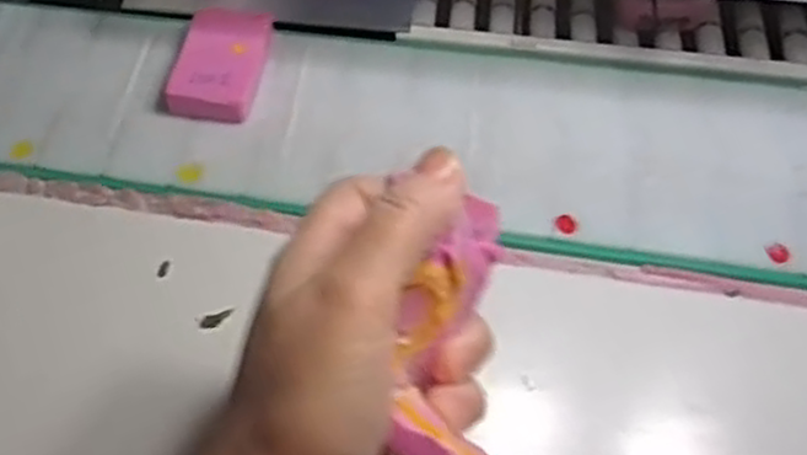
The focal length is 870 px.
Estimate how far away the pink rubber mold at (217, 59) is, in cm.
48.8
